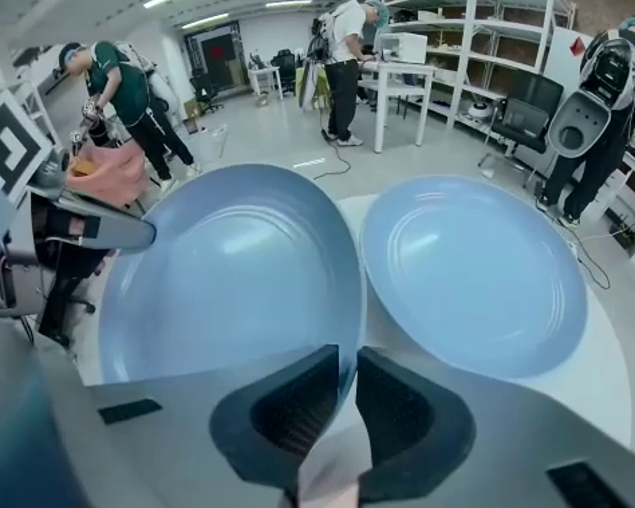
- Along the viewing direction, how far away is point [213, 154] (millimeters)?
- About 2199 mm.
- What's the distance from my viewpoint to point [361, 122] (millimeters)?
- It's roughly 2256 mm from the lens.
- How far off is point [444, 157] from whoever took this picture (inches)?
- 60.2 in, roughly.
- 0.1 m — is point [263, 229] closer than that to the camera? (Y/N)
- N
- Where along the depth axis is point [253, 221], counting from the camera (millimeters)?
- Around 173 mm.
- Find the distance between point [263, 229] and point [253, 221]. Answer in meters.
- It comes to 0.012 m.
